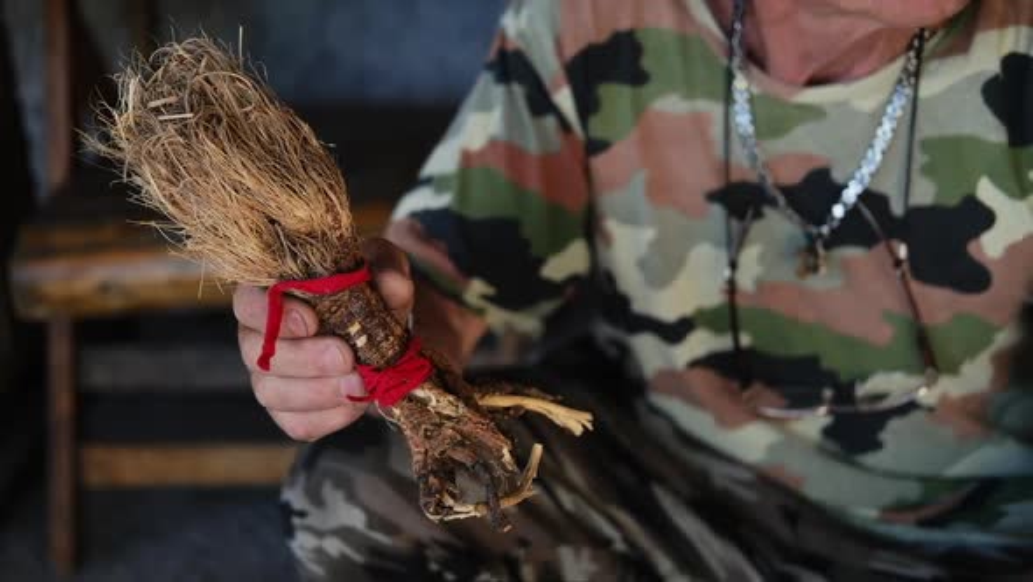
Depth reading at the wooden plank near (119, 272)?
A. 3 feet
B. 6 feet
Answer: B
